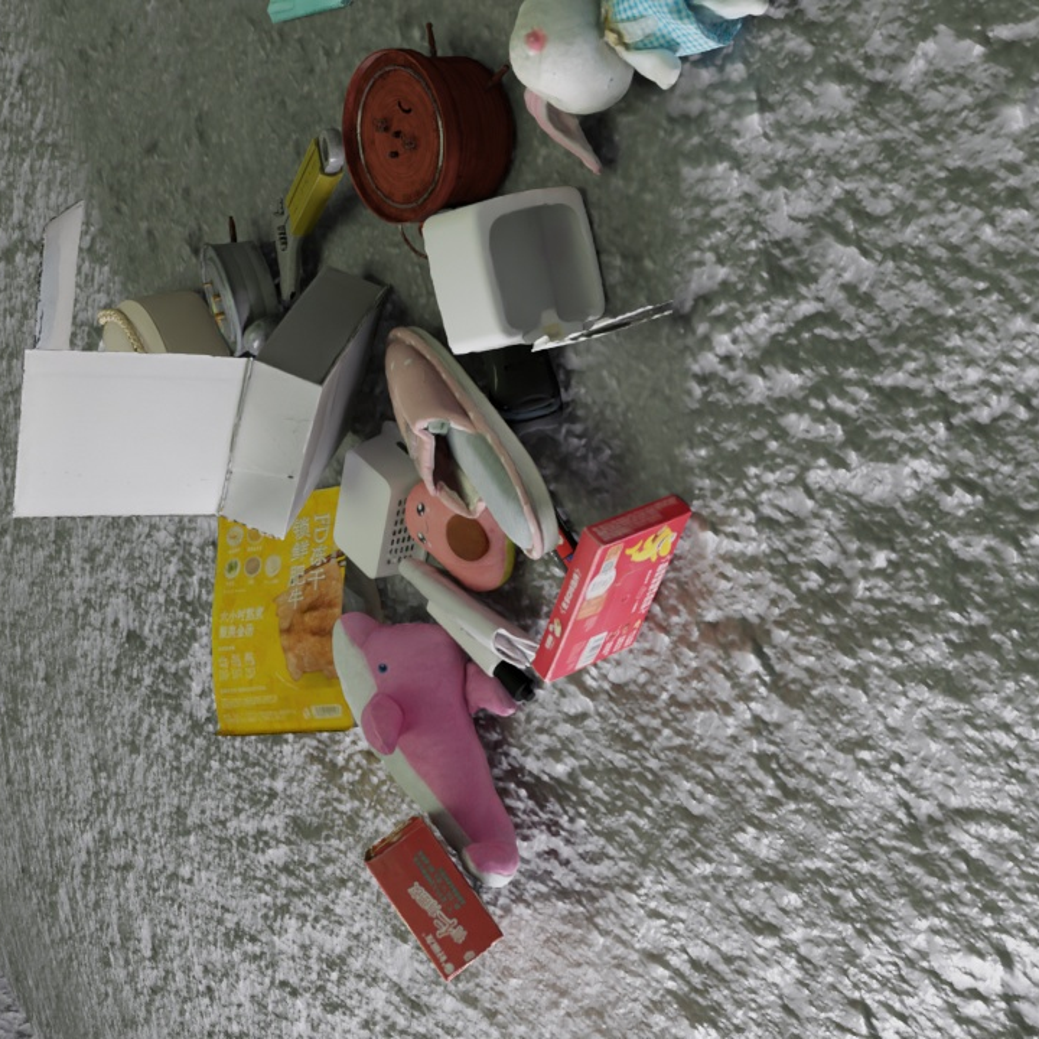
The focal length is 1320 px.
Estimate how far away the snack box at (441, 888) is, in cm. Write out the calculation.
Endpoints: (389, 833), (475, 959)
Physical size ≈ 12.9 cm
Size in pixels = √((475 − 389)² + (959 − 833)²) = 153 px
Distance from the camera = focal length × physical size ÷ size in pixels = 1320 × 12.9 ÷ 153 = 111.3 cm
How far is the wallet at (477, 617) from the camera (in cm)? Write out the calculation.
Endpoints: (399, 573), (530, 666)
Physical size ≈ 12.8 cm
Size in pixels = √((530 − 399)² + (666 − 573)²) = 161 px
Distance from the camera = focal length × physical size ÷ size in pixels = 1320 × 12.8 ÷ 161 = 104.9 cm
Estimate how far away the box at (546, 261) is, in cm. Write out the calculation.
Endpoints: (421, 228), (673, 309)
Physical size ≈ 17.0 cm
Size in pixels = √((673 − 421)² + (309 − 228)²) = 265 px
Distance from the camera = focal length × physical size ÷ size in pixels = 1320 × 17.0 ÷ 265 = 84.7 cm
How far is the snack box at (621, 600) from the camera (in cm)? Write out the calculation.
Endpoints: (680, 498), (543, 680)
Physical size ≈ 15.6 cm
Size in pixels = √((680 − 543)² + (680 − 498)²) = 228 px
Distance from the camera = focal length × physical size ÷ size in pixels = 1320 × 15.6 ÷ 228 = 90.3 cm
